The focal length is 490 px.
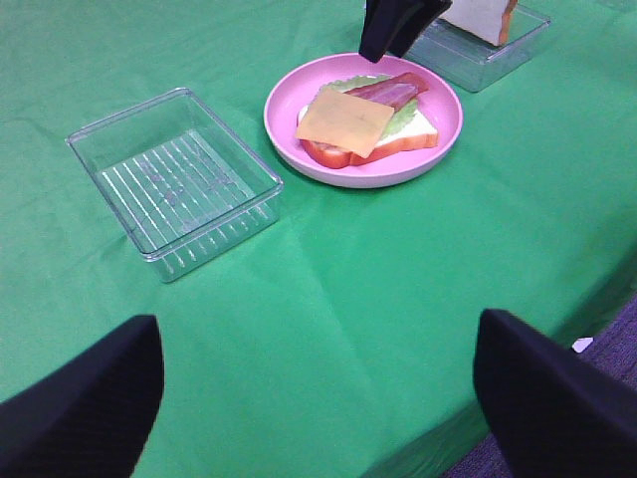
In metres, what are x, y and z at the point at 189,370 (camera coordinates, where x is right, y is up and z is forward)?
(-0.096, -0.116, 0.373)

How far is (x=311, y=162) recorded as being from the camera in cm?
51.2

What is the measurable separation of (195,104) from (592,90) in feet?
1.510

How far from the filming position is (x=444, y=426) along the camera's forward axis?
1.157ft

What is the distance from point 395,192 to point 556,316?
17.8 centimetres

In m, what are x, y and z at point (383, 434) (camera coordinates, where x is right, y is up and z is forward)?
(0.046, -0.150, 0.340)

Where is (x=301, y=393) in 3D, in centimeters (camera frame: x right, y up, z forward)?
(-1.1, -12.9, 36.0)

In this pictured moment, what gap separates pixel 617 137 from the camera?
0.531 metres

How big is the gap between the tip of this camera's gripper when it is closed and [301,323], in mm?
281

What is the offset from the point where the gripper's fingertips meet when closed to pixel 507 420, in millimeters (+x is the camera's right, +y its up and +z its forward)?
(40, -11, -16)

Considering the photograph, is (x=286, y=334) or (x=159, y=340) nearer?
(x=159, y=340)

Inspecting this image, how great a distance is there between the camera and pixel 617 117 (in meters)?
0.553

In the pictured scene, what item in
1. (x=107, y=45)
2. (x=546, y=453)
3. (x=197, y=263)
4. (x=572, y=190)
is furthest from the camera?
(x=107, y=45)

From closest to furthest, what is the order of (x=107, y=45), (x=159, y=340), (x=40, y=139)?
(x=159, y=340), (x=40, y=139), (x=107, y=45)

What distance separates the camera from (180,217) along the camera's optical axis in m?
0.472

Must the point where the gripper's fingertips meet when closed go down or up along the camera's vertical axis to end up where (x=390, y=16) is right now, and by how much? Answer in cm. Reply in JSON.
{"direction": "up", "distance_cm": 18.2}

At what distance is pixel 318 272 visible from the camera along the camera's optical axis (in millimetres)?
428

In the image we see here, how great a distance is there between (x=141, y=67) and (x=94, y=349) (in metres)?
0.620

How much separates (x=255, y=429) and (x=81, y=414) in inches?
11.28

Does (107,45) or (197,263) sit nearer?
(197,263)

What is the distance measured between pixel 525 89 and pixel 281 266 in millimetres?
378

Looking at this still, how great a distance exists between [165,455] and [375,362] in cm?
16.0

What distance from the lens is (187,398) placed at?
35.9 centimetres

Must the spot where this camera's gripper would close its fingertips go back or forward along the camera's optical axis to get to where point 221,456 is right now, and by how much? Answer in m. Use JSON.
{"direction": "forward", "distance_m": 0.213}

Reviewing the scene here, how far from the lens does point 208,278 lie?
1.403 feet

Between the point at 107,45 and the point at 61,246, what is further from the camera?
the point at 107,45

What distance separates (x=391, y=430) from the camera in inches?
13.46
